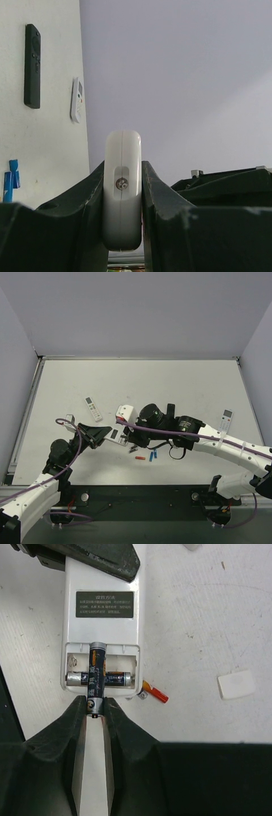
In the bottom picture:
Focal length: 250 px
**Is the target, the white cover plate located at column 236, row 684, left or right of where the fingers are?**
Looks like right.

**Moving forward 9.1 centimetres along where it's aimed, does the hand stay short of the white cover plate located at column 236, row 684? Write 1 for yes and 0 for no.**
1

